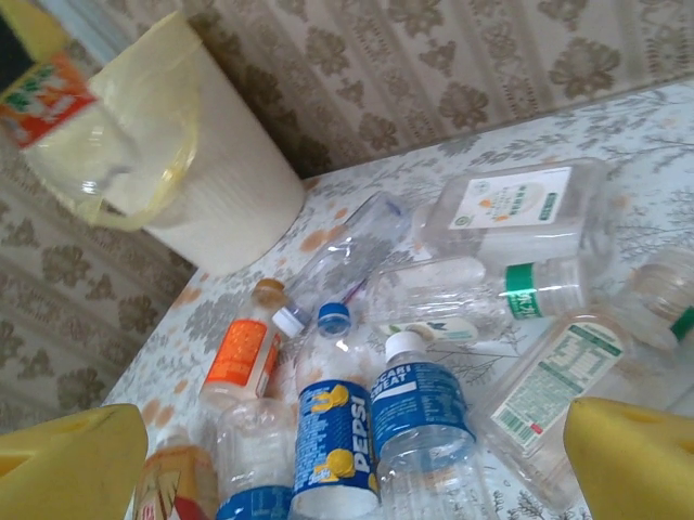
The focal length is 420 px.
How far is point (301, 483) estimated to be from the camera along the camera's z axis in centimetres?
26.7

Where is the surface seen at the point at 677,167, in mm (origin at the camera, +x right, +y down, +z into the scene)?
(259, -73, 331)

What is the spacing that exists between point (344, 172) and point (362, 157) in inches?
2.09

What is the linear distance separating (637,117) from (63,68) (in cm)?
45.5

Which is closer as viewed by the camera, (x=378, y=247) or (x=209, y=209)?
(x=378, y=247)

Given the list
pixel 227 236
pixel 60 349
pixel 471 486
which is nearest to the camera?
pixel 471 486

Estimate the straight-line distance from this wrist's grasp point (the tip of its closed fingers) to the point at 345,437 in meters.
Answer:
0.21

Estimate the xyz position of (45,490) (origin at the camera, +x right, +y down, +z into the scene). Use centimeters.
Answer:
(-4.7, 3.6, 6.5)

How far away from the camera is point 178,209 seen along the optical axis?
555mm

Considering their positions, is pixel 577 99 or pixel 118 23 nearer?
pixel 577 99

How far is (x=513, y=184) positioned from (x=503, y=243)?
0.196ft

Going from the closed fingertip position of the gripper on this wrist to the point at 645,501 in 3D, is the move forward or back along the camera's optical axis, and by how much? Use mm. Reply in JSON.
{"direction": "back", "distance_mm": 23}

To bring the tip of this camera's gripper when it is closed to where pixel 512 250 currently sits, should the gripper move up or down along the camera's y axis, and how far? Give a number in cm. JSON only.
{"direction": "up", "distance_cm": 4.2}

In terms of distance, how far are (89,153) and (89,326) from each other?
1.145 feet

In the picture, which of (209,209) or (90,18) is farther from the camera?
(90,18)

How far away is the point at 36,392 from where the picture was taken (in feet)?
2.03

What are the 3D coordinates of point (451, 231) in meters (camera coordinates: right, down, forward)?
(0.085, -0.024, 0.354)

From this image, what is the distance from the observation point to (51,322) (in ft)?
2.09

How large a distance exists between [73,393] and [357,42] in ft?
2.18

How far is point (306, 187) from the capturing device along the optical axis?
70.7 cm

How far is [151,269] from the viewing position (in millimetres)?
749

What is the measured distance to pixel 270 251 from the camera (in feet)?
2.07

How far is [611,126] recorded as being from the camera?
1.315 ft

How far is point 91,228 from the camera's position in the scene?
68.1 centimetres

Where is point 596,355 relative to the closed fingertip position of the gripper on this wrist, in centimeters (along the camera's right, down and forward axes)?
(12.6, 1.4, 12.4)

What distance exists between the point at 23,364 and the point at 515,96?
0.77 m

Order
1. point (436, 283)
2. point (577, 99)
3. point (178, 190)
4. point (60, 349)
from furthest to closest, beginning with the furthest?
1. point (60, 349)
2. point (178, 190)
3. point (577, 99)
4. point (436, 283)
